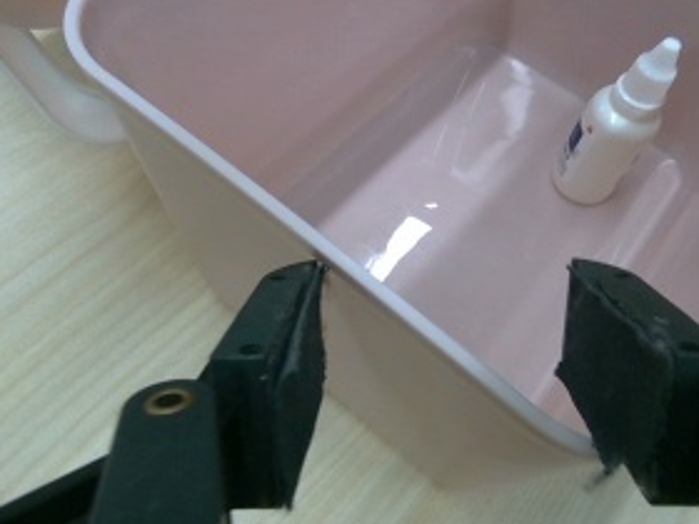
Q: Hey, how wide's the small white bottle at (617,128)?
Options: 0.057 meters | 0.029 meters
A: 0.029 meters
Q: Camera-to-small white bottle at (617,128) range?
Options: 0.221 meters | 0.460 meters
A: 0.221 meters
Q: What is the longest measurement of the small white bottle at (617,128)?
Options: 0.566 meters | 0.079 meters | 0.152 meters | 0.293 meters
A: 0.079 meters
